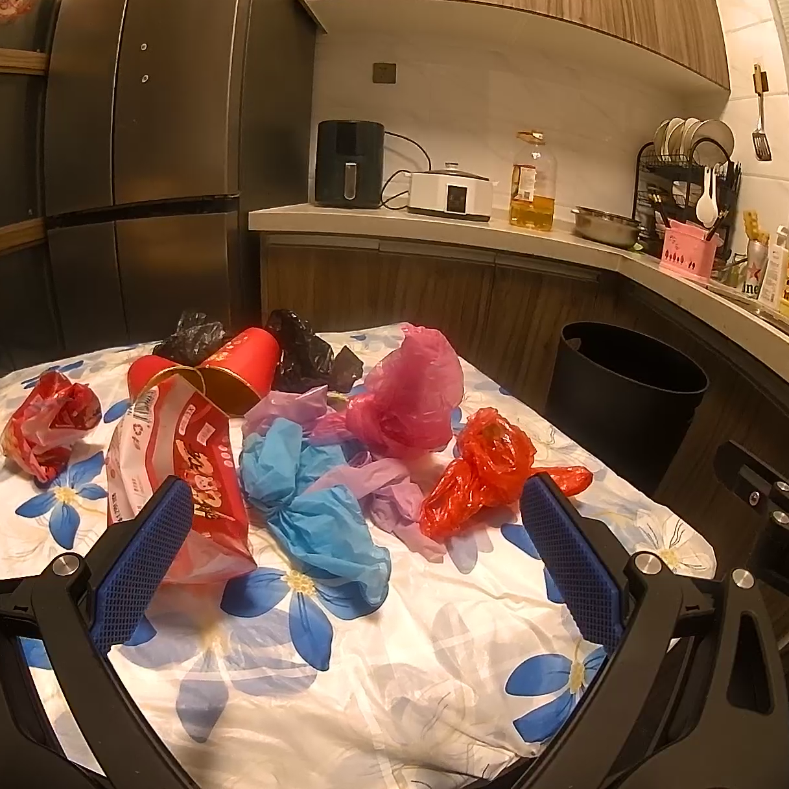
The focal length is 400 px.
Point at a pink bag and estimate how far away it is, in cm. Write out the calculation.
Location: (402, 412)
Endpoints: (375, 454), (451, 346)
Size in the image = √((451 - 375)² + (454 - 346)²) = 132 px
Physical size ≈ 10.0 cm
Distance = focal length · physical size / size in the image = 400 · 10.0 / 132 = 30.3 cm
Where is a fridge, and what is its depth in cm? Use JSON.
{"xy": [179, 96], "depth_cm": 73.7}
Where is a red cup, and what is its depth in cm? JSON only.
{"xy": [240, 371], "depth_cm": 36.8}
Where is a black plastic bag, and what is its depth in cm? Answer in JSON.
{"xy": [197, 336], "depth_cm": 42.9}
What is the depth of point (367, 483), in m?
0.280
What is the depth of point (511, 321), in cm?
100.2
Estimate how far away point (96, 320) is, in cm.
104.1
